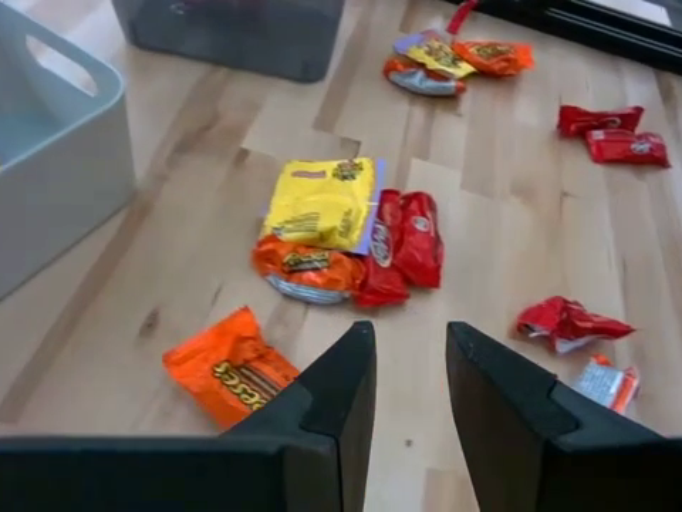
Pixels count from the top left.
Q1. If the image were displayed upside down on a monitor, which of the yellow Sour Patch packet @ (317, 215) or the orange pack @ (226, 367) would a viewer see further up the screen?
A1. the orange pack

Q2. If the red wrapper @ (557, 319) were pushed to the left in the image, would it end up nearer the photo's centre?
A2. yes

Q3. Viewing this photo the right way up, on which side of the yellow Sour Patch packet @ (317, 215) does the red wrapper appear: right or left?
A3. right

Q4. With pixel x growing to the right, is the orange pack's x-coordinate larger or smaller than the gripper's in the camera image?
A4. smaller

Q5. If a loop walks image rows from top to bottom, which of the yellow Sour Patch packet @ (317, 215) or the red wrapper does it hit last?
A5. the red wrapper

